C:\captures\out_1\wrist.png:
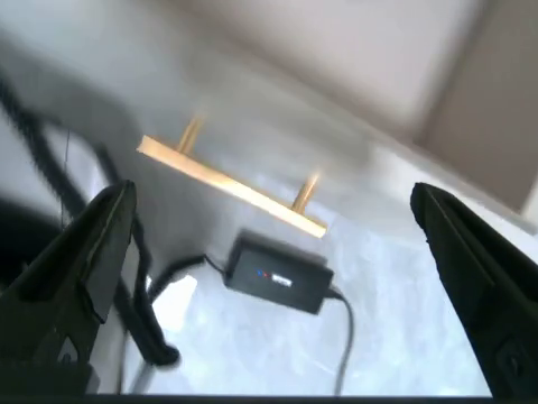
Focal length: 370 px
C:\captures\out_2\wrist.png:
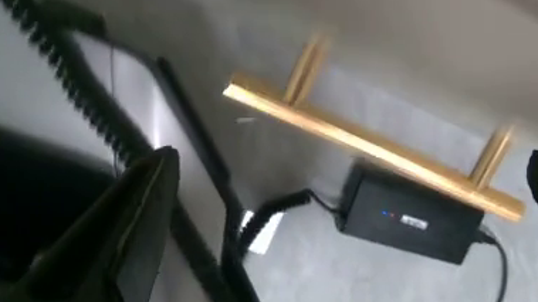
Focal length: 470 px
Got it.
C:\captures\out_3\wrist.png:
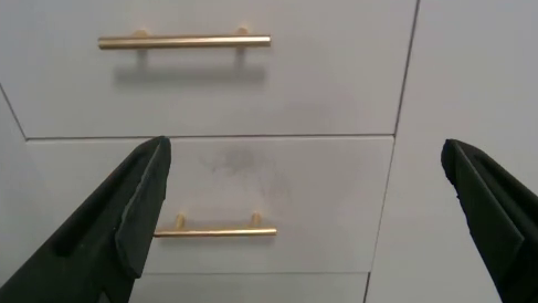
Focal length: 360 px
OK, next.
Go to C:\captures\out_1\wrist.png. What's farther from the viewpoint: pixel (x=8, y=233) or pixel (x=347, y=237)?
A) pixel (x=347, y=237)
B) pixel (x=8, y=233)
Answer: A
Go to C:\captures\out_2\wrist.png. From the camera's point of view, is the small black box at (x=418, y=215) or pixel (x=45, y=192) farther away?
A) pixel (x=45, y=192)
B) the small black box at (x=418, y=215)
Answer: B
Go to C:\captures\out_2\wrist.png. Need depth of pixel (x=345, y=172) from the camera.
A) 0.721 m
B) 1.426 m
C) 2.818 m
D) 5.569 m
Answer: A
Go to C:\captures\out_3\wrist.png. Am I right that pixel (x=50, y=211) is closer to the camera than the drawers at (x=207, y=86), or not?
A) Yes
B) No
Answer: B
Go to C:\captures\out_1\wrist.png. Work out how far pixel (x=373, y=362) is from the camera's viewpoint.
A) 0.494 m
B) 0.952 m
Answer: B
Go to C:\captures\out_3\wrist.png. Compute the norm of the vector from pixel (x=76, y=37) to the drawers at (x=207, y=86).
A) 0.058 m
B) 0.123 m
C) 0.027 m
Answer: B
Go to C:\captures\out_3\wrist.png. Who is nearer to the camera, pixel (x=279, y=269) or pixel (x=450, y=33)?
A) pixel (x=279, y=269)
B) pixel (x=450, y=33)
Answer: B
